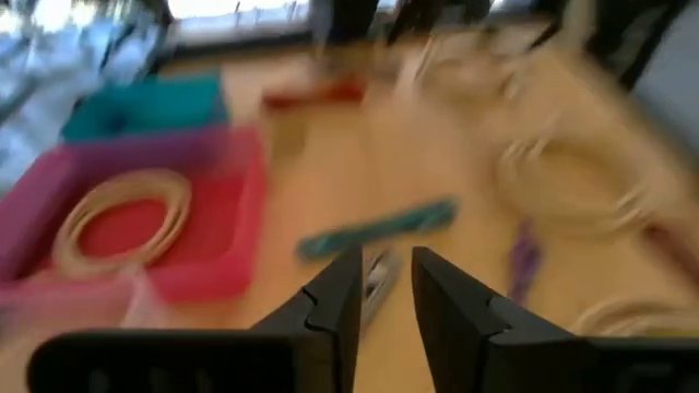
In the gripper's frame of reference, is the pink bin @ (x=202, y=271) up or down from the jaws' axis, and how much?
97mm down

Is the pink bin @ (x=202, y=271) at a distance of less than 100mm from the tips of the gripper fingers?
nope

